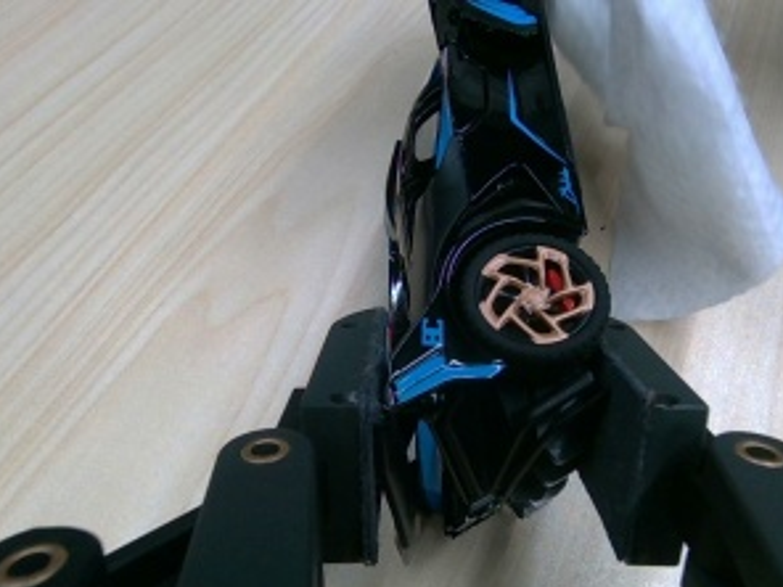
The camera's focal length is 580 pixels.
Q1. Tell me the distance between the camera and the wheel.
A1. 72 mm

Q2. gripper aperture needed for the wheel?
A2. 19 mm

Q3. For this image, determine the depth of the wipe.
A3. 132 mm

